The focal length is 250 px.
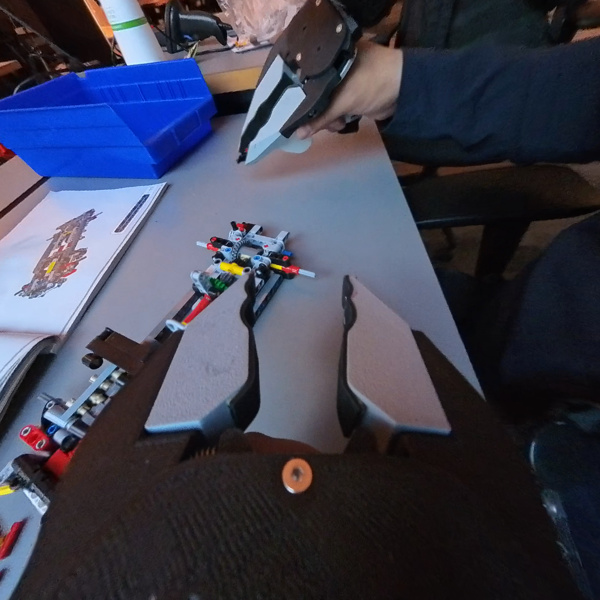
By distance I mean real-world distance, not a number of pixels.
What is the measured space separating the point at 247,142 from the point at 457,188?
0.27 m

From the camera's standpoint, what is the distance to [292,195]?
0.32m

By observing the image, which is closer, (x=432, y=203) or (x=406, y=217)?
(x=406, y=217)

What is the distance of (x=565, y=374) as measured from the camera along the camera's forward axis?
0.16 m

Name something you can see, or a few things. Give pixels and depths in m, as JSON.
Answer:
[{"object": "grey table", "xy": [341, 211], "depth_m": 0.289}, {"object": "open instruction booklet", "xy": [58, 253], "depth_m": 0.299}, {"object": "blue bin", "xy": [107, 113], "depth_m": 0.317}]

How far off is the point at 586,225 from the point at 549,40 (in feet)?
3.34

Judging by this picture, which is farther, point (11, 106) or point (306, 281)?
point (11, 106)

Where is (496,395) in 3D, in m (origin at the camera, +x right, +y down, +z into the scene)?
(0.153, 0.075, 0.196)

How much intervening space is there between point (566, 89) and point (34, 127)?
2.128 ft

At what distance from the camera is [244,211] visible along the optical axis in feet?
1.03

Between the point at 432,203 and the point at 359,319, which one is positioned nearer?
the point at 359,319

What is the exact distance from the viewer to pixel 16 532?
143mm

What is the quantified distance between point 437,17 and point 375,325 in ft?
3.81

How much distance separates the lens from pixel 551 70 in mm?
233

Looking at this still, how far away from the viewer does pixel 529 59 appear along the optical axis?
0.24m

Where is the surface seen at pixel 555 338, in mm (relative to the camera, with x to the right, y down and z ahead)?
(176, 26, 173)

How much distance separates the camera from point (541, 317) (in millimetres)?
187

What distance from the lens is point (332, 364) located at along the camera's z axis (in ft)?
0.59
